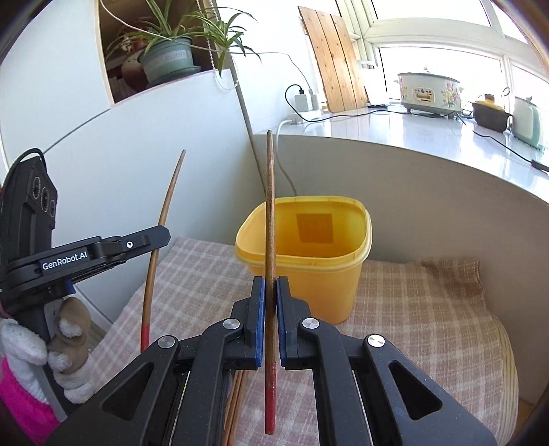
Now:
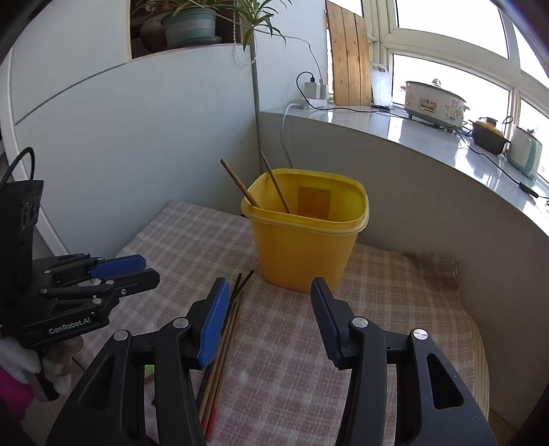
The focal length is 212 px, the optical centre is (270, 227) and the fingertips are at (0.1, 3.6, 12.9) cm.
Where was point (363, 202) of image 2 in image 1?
[365, 223]
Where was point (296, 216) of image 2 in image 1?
[290, 257]
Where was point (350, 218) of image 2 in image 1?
[352, 243]
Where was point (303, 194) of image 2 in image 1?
[303, 221]
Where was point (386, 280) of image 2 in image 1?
[403, 297]
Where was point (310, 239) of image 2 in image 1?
[308, 278]
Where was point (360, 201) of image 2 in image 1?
[362, 222]
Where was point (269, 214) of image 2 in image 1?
[262, 257]
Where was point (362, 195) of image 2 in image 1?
[363, 215]
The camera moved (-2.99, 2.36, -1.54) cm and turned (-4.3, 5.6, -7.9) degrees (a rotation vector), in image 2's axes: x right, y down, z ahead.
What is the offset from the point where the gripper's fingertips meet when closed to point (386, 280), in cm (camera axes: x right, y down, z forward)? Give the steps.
Same point in image 1: (403, 297)
Lens distortion: too large to triangulate
Depth by eye ≈ 29.4 cm
Right of the camera ≈ 18.5 cm
Down from the camera ≈ 8.3 cm
Offset = (right, down, depth) - fingertips = (18.5, 8.3, 29.4) - (0.1, 3.6, 12.9) = (18.4, 4.7, 16.5) cm
Is that point where the fingertips would close? no
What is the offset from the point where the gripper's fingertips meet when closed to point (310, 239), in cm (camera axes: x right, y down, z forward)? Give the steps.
Same point in image 1: (308, 278)
Lens distortion: small
Corrected for the turn = (308, 278) rotated by (4.3, -5.6, 7.9) degrees = (280, 264)
Disparity in x = 280 - 310 = -30 px
Pixels from centre = 280 - 270 = 10 px
Depth = (focal length * move right - pixels from centre * move ahead) / disparity = (212 * (-2.99) - 10 * (-1.54)) / (-30) = (-633.88 - (-15.4)) / (-30) = -618.48 / (-30) = 20.6 cm
Right of the camera = (x - centre x) * depth / focal length = (310 - 270) * 20.6 / 212 = 3.9 cm
Down from the camera = (y - centre y) * depth / focal length = (239 - 227) * 20.6 / 212 = 1.2 cm
Offset = (right, down, depth) - fingertips = (3.9, 1.2, 20.6) - (0.1, 3.6, 12.9) = (3.8, -2.4, 7.7) cm
Is that point where the fingertips would close? no
